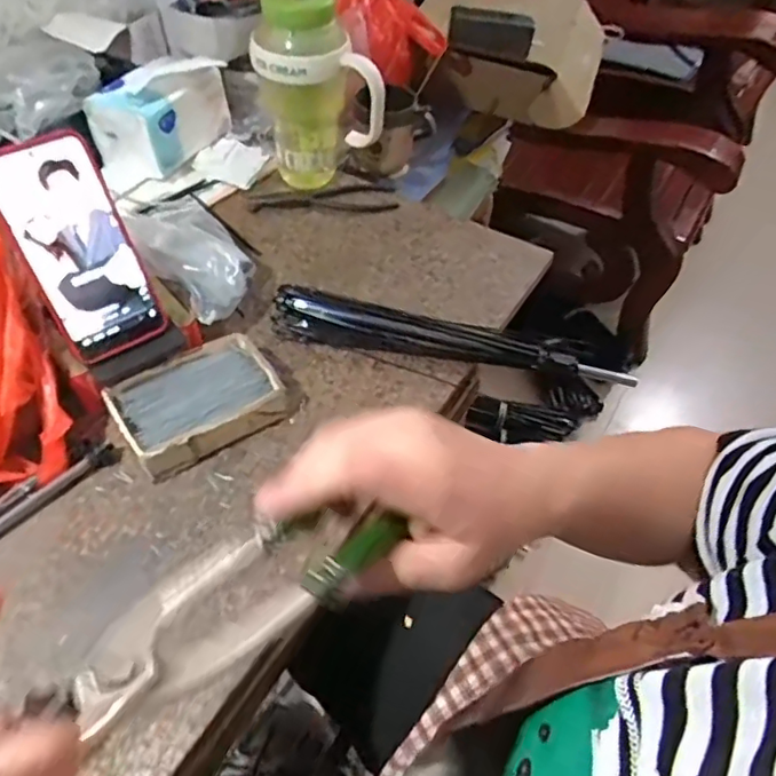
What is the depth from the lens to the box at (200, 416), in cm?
54.6
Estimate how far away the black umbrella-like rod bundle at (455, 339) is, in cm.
61.4
